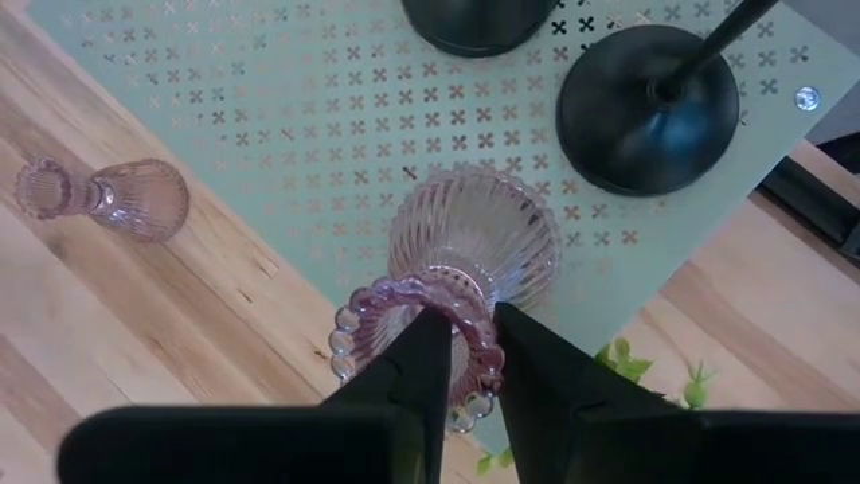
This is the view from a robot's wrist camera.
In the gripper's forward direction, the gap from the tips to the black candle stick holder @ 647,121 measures 6.4 cm.
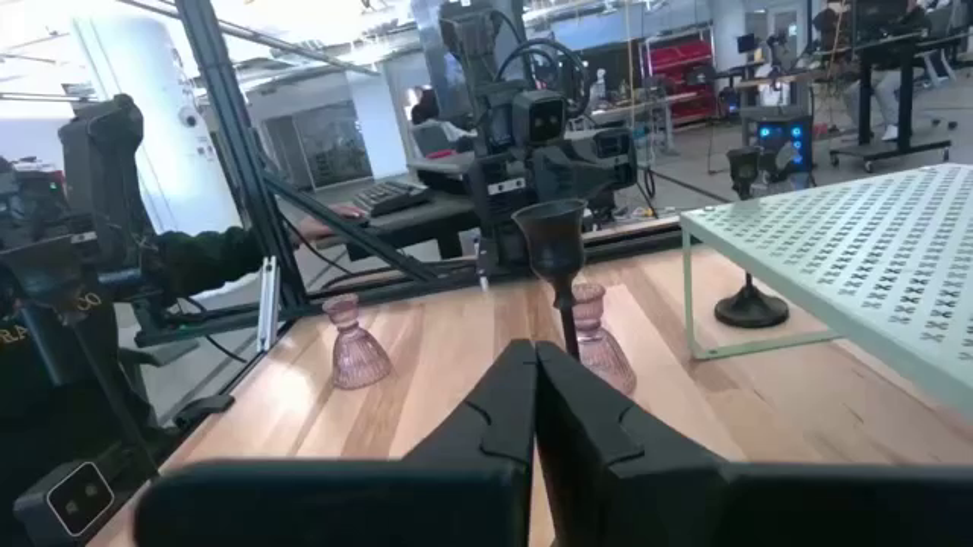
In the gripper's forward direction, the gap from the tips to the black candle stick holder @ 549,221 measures 10.3 cm.
